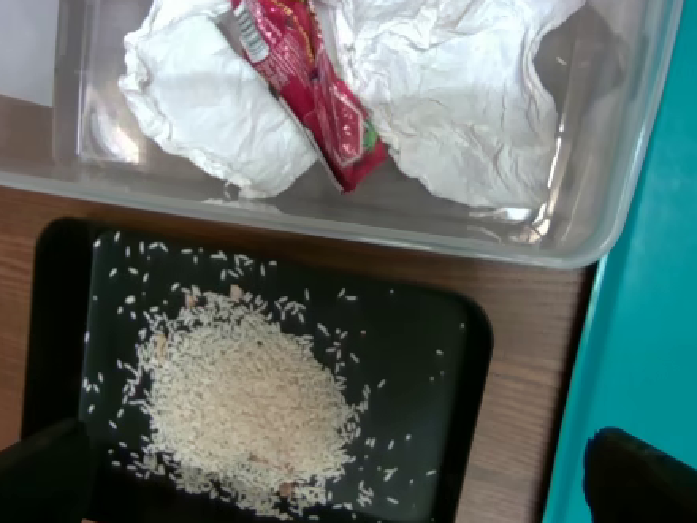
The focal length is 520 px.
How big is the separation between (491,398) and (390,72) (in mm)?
192

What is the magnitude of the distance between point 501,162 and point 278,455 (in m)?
0.222

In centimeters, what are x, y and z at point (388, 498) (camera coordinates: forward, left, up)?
(31.6, -2.5, -14.6)

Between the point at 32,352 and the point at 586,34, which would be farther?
the point at 32,352

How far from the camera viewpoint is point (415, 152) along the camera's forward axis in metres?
0.278

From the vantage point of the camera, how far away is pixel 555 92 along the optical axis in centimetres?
26.9

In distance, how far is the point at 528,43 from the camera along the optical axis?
260 mm

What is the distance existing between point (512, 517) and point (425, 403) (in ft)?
0.283

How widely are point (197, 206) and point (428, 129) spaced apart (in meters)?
0.129

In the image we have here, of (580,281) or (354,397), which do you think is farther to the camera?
(354,397)

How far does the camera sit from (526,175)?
0.261 metres

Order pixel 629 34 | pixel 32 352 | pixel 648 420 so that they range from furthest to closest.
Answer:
pixel 32 352 → pixel 648 420 → pixel 629 34

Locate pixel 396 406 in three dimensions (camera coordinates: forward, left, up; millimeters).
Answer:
(309, -29, -87)

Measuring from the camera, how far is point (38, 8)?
292 mm

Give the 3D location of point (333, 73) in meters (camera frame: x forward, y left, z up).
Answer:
(0.269, 0.008, 0.098)

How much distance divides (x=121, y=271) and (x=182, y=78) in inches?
5.17

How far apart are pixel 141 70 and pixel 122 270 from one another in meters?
0.126

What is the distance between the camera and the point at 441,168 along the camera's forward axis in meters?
0.278

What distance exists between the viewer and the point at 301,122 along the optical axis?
0.886 feet

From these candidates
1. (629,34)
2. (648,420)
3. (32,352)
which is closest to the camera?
(629,34)

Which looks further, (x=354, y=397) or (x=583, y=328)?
(x=354, y=397)

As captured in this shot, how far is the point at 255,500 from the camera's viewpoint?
1.093 ft

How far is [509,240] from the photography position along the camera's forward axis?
0.927ft
